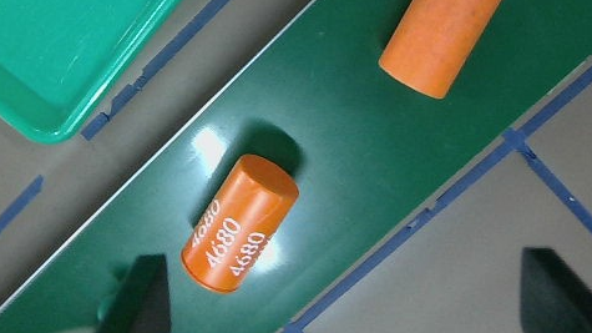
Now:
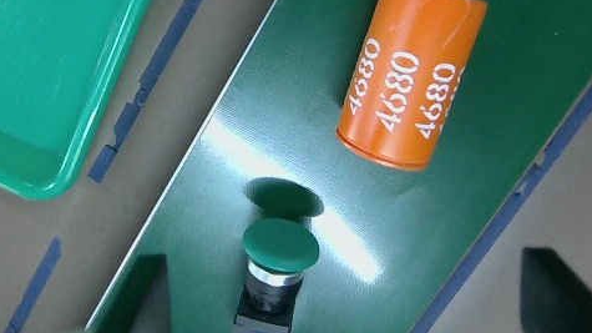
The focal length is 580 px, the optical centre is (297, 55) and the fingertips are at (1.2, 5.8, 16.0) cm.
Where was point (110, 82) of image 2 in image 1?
[122, 67]
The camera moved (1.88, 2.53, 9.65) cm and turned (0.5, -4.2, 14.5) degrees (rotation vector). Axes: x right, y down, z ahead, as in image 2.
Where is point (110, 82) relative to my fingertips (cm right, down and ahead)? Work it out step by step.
Match in image 1: (122, 67)
Lens distortion: small
Corrected for the turn = (122, 67) rotated by (-0.5, 4.2, -14.5) degrees = (176, 109)
Disparity in x = 176 - 110 = 66 px
Pixels from centre = 176 - 297 = -121 px
Depth = (focal length * move right - pixels from centre * move ahead) / disparity = (580 * 1.88 - (-121) * 9.65) / 66 = (1090.4 - (-1167.65)) / 66 = 2258.05 / 66 = 34.2 cm
Right of the camera = (x - centre x) * depth / focal length = (110 - 297) * 34.2 / 580 = -11.0 cm
Down from the camera = (y - centre y) * depth / focal length = (82 - 55) * 34.2 / 580 = 1.6 cm
From the fingertips = (right, down, depth) - fingertips = (-11.0, 1.6, 34.2) - (1.2, 5.8, 16.0) = (-12.2, -4.2, 18.2) cm
Between the fingers? no
